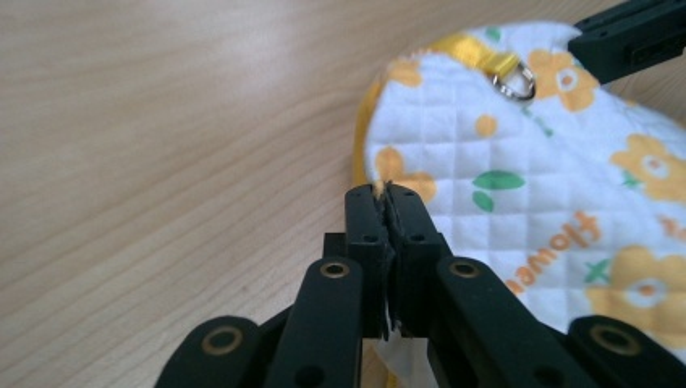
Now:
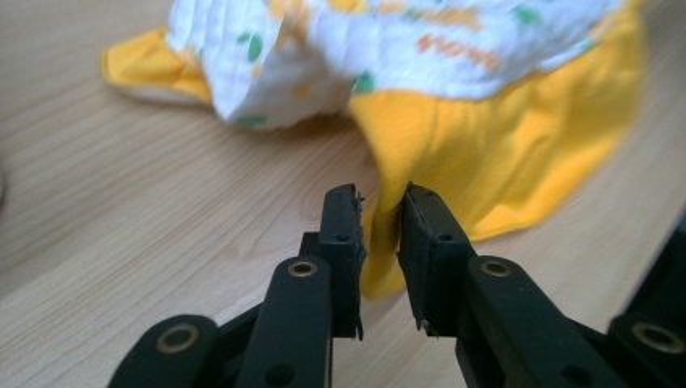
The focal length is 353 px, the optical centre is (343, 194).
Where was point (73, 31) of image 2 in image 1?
[17, 171]
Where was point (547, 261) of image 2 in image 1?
out of view
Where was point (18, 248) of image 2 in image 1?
out of view
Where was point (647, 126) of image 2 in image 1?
out of view
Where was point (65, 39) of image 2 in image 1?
[4, 183]
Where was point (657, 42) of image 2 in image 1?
out of view
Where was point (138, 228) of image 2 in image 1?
out of view
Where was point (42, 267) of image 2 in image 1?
out of view
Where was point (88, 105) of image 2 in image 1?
[19, 292]
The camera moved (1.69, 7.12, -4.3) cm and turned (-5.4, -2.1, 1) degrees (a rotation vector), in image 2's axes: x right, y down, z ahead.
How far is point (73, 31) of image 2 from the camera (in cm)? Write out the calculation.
Match in image 1: (17, 171)
Lens distortion: small
Without the rotation = (17, 171) rotated by (5.4, 2.1, -1) degrees = (37, 144)
Parallax in y = 144 − 31 = 113 px
Pixels from centre = 144 − 194 = -50 px
Depth = (focal length × move down − pixels from centre × move ahead) / parallax = (353 × 7.12 − (-50) × (-4.3)) / 113 = (2513.36 − 215) / 113 = 2298.36 / 113 = 20.3 cm
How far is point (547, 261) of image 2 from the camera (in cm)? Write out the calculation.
Match in image 1: out of view, so can't triangulate
Depth ≈ 16.5 cm
